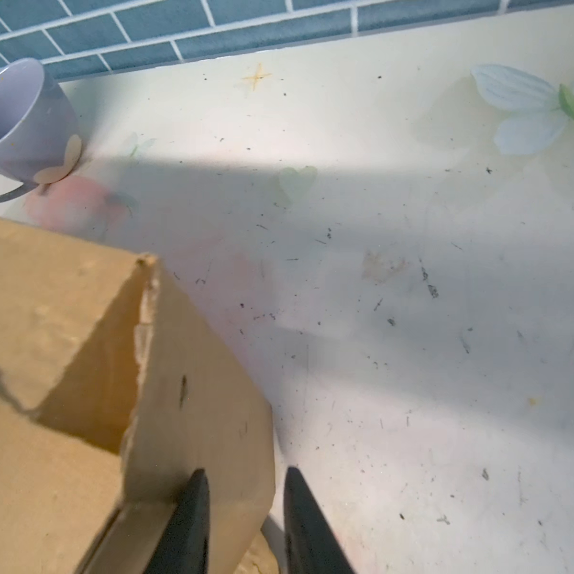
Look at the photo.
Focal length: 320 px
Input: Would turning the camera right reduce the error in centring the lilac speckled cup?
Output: no
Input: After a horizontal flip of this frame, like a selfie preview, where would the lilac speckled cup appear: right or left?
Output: right
